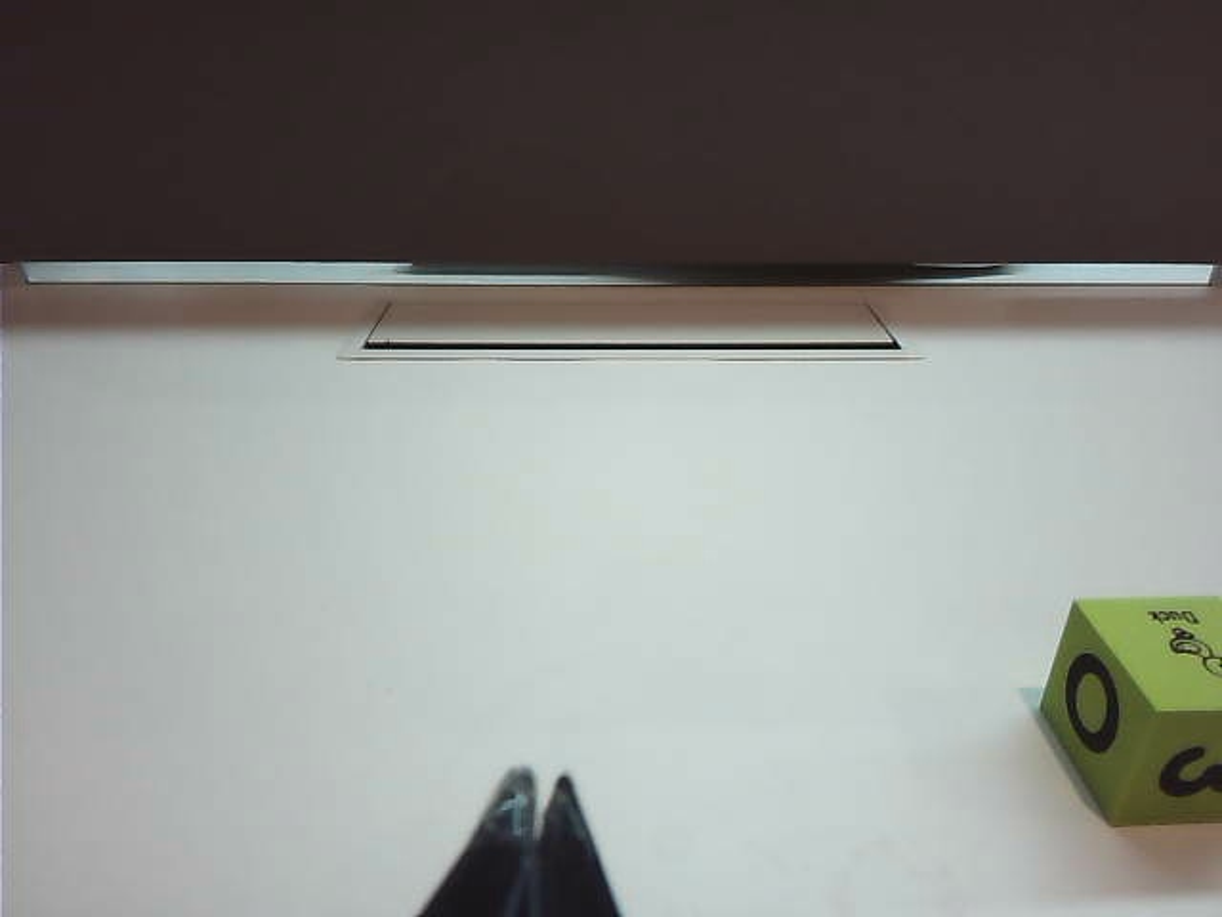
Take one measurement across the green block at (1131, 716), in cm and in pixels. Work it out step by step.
Actual span ≈ 7.0 cm
Opposite edges: (1131, 598), (1131, 824)
Apparent span = 824 - 598 = 226 px
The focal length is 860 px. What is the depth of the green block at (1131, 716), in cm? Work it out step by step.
Depth = focal length × actual span / apparent span = 860 × 7.0 / 226 = 26.6 cm
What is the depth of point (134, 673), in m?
0.33
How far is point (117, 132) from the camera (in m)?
0.64
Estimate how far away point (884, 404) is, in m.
0.53
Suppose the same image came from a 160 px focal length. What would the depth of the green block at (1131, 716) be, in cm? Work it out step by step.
Depth = focal length × actual span / apparent span = 160 × 7.0 / 226 = 5.0 cm
